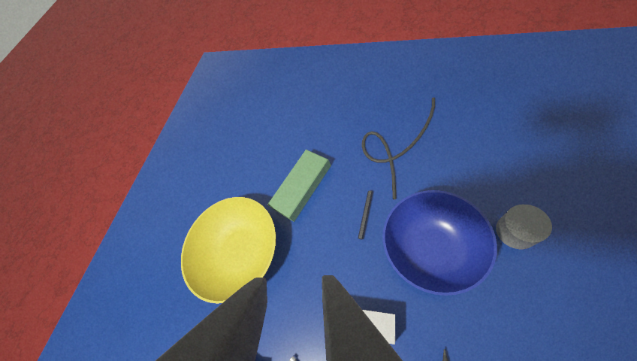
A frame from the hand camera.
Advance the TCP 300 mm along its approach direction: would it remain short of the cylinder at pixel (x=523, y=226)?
no
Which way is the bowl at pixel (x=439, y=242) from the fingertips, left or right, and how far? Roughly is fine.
right 187 mm
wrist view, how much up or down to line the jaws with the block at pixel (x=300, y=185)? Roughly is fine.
up 19 mm
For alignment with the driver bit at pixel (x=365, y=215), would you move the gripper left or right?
right
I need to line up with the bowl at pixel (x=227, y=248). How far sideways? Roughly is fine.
left 132 mm
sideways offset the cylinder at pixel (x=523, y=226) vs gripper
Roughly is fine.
right 266 mm
